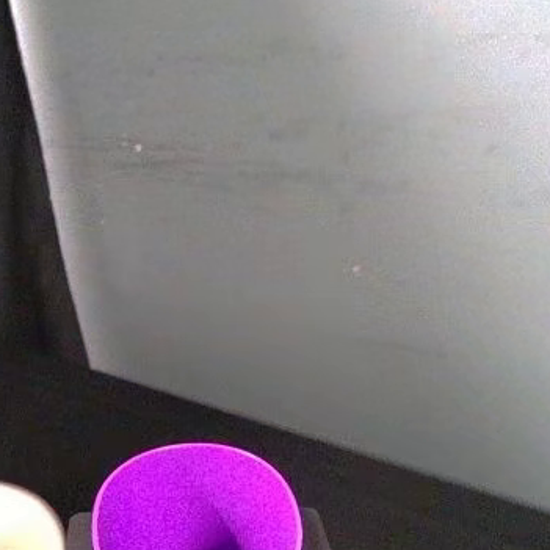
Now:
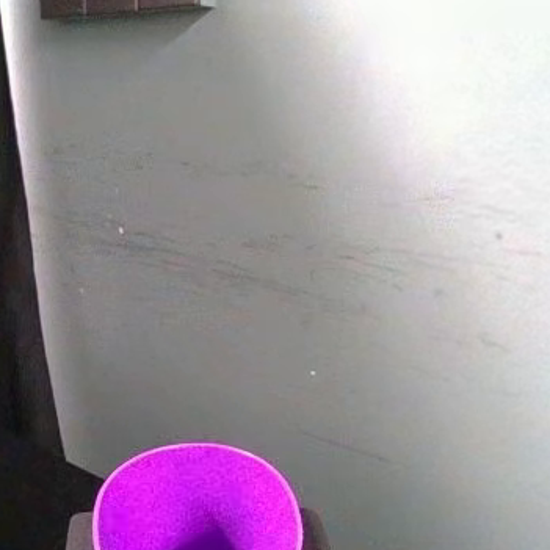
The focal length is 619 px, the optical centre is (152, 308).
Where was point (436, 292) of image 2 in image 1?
[488, 149]
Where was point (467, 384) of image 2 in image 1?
[533, 251]
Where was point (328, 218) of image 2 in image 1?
[359, 88]
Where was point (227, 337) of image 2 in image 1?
[260, 245]
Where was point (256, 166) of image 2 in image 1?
[275, 46]
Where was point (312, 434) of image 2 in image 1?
[361, 338]
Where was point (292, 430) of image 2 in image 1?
[338, 337]
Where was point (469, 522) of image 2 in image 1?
[546, 412]
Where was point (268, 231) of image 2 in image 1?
[294, 116]
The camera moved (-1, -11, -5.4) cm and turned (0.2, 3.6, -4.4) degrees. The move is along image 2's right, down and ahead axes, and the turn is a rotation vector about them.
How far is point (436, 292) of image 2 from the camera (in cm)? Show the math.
In image 1: (488, 149)
Lens distortion: small
Without the rotation = (488, 149) rotated by (-0.2, -3.6, 4.4) degrees = (450, 180)
Parallax in y = 180 - 292 = -112 px
Pixels from centre = 180 - 308 = -128 px
Depth = (focal length * move down - pixels from centre * move ahead) / parallax = (619 * (-11) - (-128) * (-5.4)) / (-112) = (-6809 - 691.2) / (-112) = -7500.2 / (-112) = 67.0 cm
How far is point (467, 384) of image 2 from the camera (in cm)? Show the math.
In image 1: (533, 251)
Lens distortion: small
Without the rotation = (533, 251) rotated by (-0.2, -3.6, 4.4) degrees = (484, 282)
Parallax in y = 282 - 384 = -102 px
Pixels from centre = 282 - 308 = -26 px
Depth = (focal length * move down - pixels from centre * move ahead) / parallax = (619 * (-11) - (-26) * (-5.4)) / (-102) = (-6809 - 140.4) / (-102) = -6949.4 / (-102) = 68.1 cm
